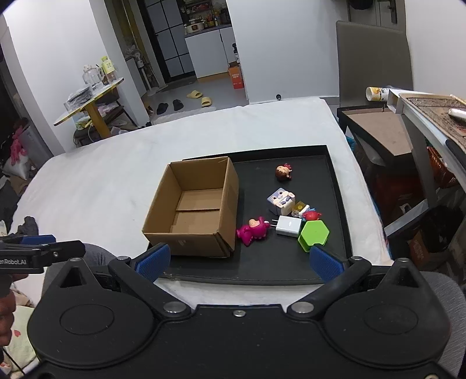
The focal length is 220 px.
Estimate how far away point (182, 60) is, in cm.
280.1
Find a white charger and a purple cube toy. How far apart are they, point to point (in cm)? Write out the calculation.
White charger: at (288, 225), depth ≈ 40.4 cm
Purple cube toy: at (280, 200), depth ≈ 42.4 cm
Offset across the image ≈ 5.0 cm
Depth offset = 42.4 - 40.4 = 2.0 cm
Total distance = √(offset across the image² + depth offset²) = √(5.0² + 2.0²) = 5.4 cm
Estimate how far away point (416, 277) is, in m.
0.06
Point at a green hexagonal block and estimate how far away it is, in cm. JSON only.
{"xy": [313, 234], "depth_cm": 34.9}
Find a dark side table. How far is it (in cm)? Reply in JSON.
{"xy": [378, 128], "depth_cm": 61.1}
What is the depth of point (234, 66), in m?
2.06
